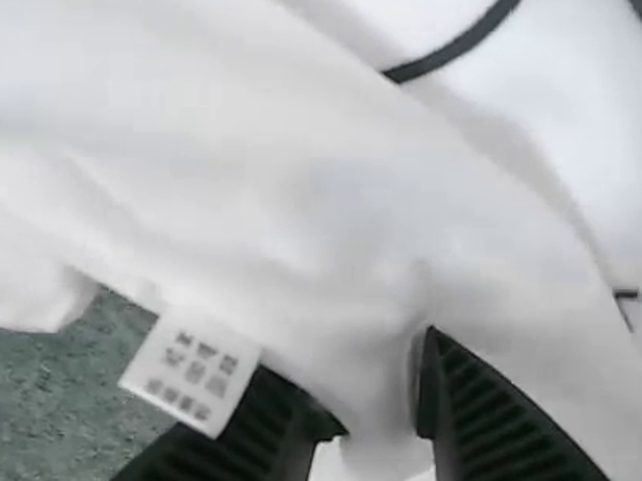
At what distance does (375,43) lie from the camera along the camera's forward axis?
4.75 inches

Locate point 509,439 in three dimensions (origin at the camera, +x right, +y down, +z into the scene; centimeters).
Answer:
(2.6, 2.8, 9.8)

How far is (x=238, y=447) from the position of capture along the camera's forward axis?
100 mm

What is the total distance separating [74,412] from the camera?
0.189m

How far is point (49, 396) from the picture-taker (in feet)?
0.615

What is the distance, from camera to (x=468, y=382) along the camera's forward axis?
0.111 m

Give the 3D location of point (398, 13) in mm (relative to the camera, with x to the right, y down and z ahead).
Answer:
(13, -39, 119)

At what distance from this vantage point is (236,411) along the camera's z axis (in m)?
0.106

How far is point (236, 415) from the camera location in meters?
0.105

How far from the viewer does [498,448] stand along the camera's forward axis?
3.82 inches

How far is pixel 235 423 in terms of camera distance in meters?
0.103
